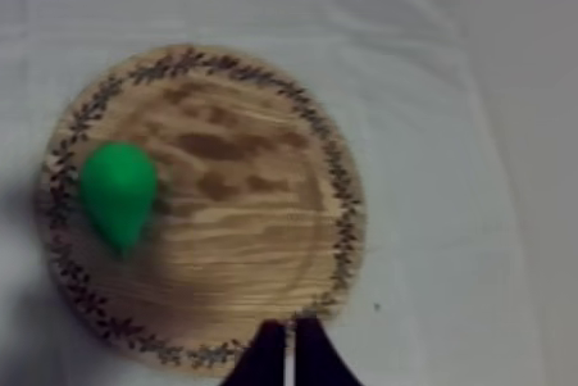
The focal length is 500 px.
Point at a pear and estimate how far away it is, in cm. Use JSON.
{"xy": [117, 190], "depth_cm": 35.4}
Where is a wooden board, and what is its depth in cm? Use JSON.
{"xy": [250, 235], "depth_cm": 44.4}
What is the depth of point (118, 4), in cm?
42.1
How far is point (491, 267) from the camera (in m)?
0.57
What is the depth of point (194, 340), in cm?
39.8
